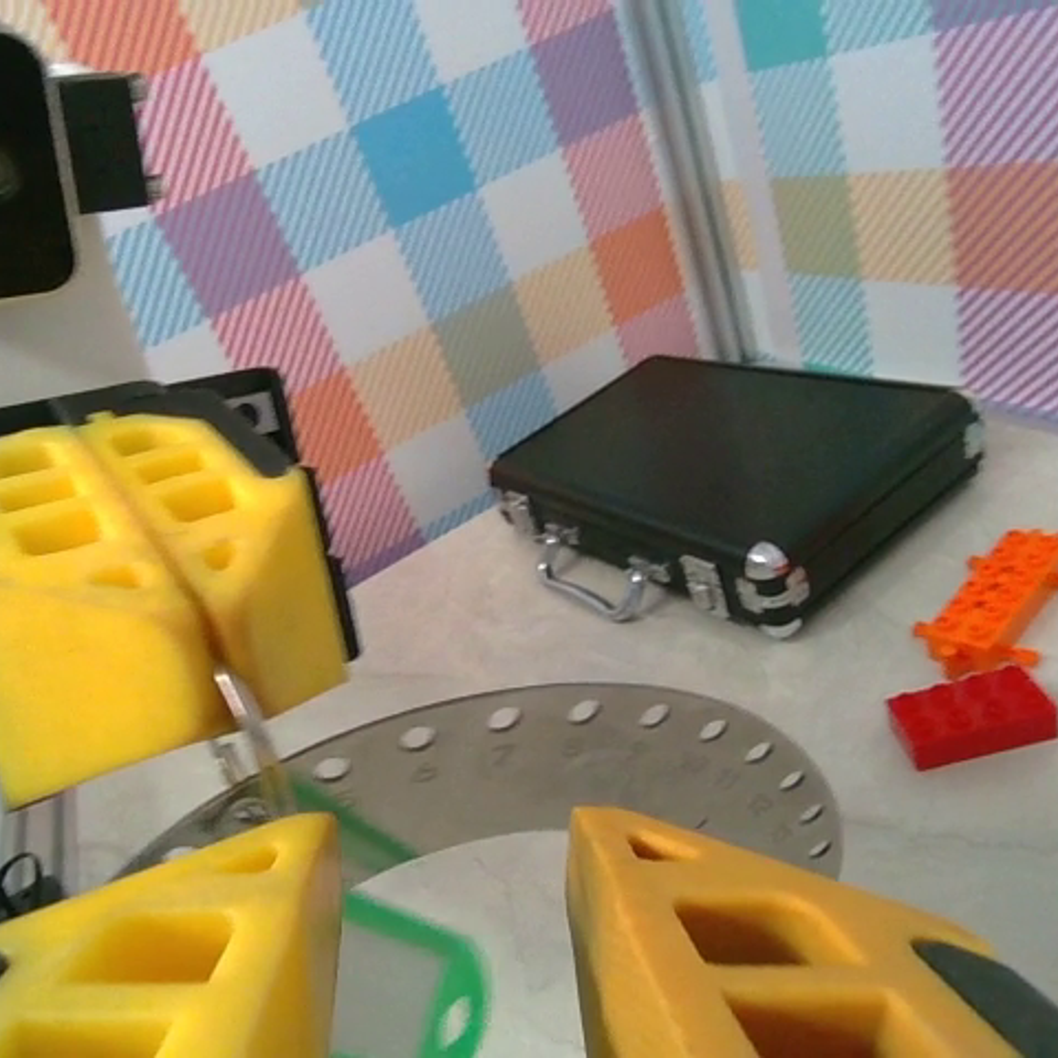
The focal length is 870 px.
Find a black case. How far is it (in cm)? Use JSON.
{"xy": [743, 486], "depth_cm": 54.2}
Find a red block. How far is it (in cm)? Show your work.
Location: (999, 710)
Endpoints: (965, 679), (984, 754)
Size in pixels = √((984 - 965)² + (754 - 679)²) = 77 px
Physical size ≈ 3.5 cm
Depth = focal length · physical size / size in pixels = 870 · 3.5 / 77 = 39.5 cm
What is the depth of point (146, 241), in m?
0.669
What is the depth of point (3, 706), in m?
0.102
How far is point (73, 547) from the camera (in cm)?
11.7
